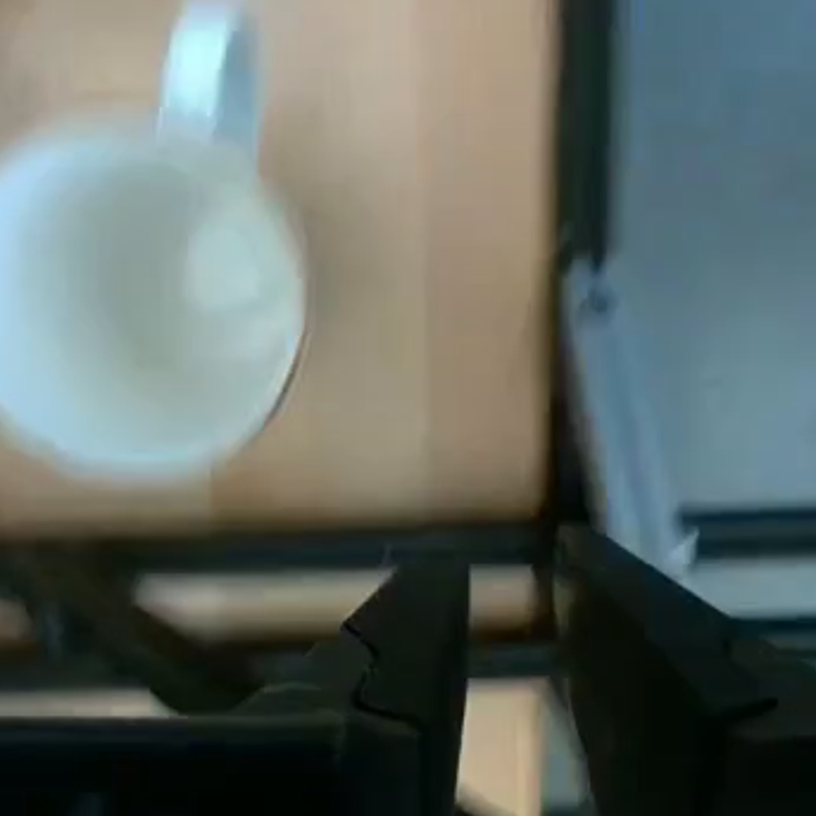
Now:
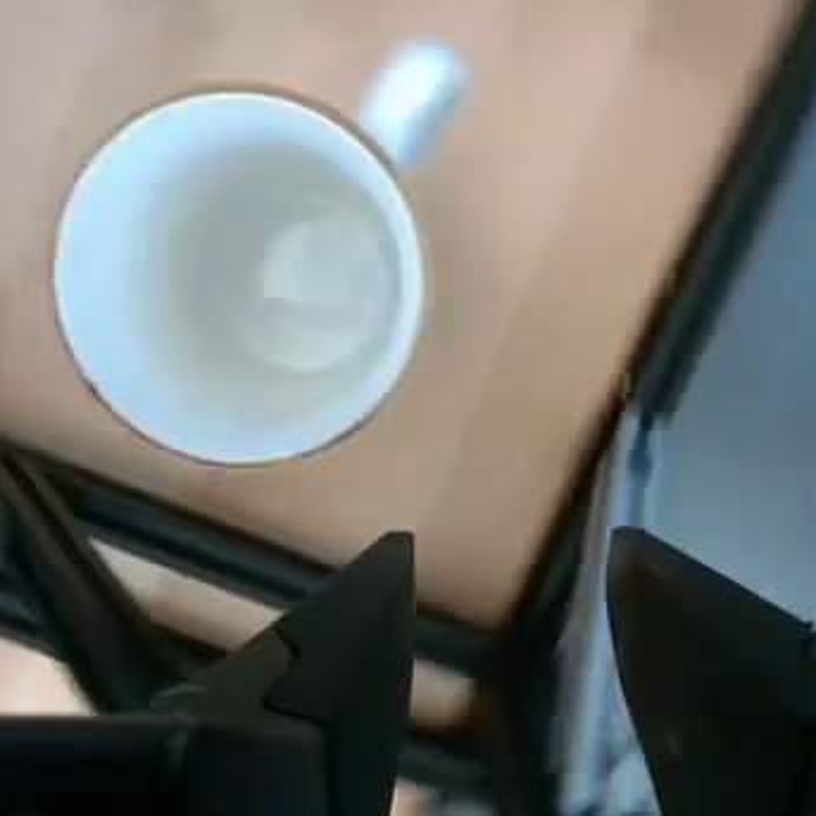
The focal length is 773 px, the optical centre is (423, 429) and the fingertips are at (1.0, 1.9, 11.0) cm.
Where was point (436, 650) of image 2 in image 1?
[486, 555]
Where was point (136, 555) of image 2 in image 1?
[192, 583]
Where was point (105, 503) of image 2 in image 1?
[147, 551]
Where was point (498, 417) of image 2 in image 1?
[450, 320]
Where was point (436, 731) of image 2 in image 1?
[515, 629]
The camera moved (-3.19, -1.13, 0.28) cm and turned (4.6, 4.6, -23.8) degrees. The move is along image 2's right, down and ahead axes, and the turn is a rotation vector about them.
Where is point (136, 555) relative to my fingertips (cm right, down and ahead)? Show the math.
In image 1: (192, 583)
Lens distortion: small
Without the rotation = (192, 583) rotated by (-4.6, -4.6, 23.8) degrees = (62, 527)
Parallax in x = 62 - 136 = -74 px
Pixels from centre = 62 - 423 = -361 px
Depth = (focal length * move right - pixels from centre * move ahead) / parallax = (773 * (-3.19) - (-361) * 0.28) / (-74) = (-2465.87 - (-101.08)) / (-74) = -2364.79 / (-74) = 32.0 cm
Right of the camera = (x - centre x) * depth / focal length = (136 - 423) * 32.0 / 773 = -11.9 cm
Down from the camera = (y - centre y) * depth / focal length = (555 - 429) * 32.0 / 773 = 5.2 cm
Offset = (right, down, depth) - fingertips = (-11.9, 5.2, 32.0) - (1.0, 1.9, 11.0) = (-12.9, 3.3, 21.0) cm
Between the fingers? no
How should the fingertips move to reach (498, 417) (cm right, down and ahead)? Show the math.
In image 1: (450, 320)
Lens distortion: small
Without the rotation = (450, 320) rotated by (-4.6, -4.6, 23.8) degrees = (418, 388)
Parallax in x = 418 - 498 = -80 px
Pixels from centre = 418 - 423 = -5 px
Depth = (focal length * move right - pixels from centre * move ahead) / parallax = (773 * (-3.19) - (-5) * 0.28) / (-80) = (-2465.87 - (-1.4)) / (-80) = -2464.47 / (-80) = 30.8 cm
Right of the camera = (x - centre x) * depth / focal length = (498 - 423) * 30.8 / 773 = 3.0 cm
Down from the camera = (y - centre y) * depth / focal length = (417 - 429) * 30.8 / 773 = -0.5 cm
Offset = (right, down, depth) - fingertips = (3.0, -0.5, 30.8) - (1.0, 1.9, 11.0) = (2.0, -2.4, 19.8) cm
Between the fingers? no
